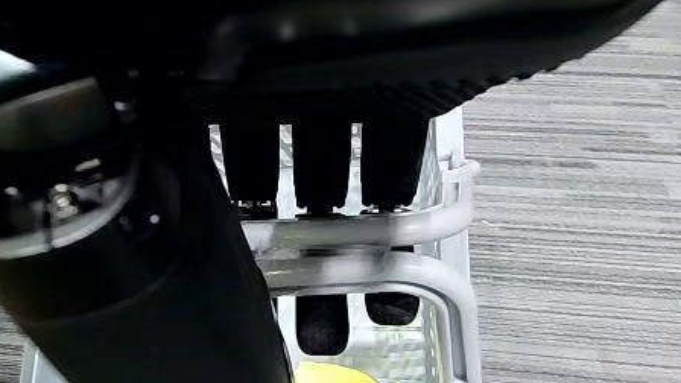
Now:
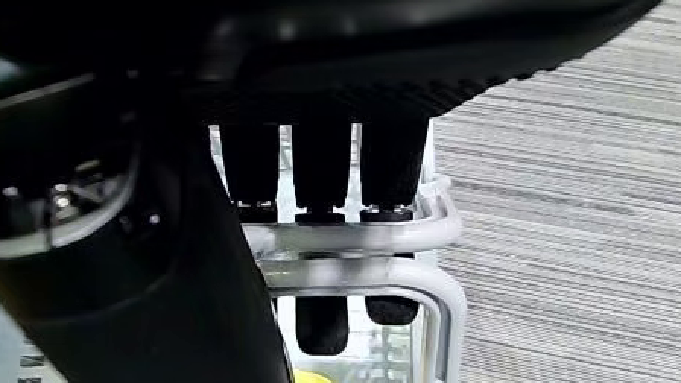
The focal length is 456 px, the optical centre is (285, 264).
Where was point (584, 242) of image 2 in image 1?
[554, 200]
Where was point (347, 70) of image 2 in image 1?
on the gripper
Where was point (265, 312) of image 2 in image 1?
on the gripper
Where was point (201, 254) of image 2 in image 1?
on the gripper
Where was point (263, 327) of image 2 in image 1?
on the gripper
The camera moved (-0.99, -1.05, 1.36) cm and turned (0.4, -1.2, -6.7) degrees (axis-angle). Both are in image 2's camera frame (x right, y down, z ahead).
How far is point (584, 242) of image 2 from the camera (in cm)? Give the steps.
Match in image 1: (554, 200)
Lens distortion: small
With the camera's turn undone = (554, 200) rotated by (-0.4, 1.2, 6.7) degrees = (572, 235)
Disparity in x = 572 - 584 = -12 px
Pixels from centre = 572 - 285 = 287 px
Depth = (focal length * move right - pixels from centre * move ahead) / disparity = (456 * (-0.99) - 287 * 1.36) / (-12) = (-451.44 - 390.32) / (-12) = -841.76 / (-12) = 70.1 cm
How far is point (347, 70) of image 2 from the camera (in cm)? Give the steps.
Match in image 1: it moves with the camera, so can't triangulate
Depth by eye: about 5.4 cm
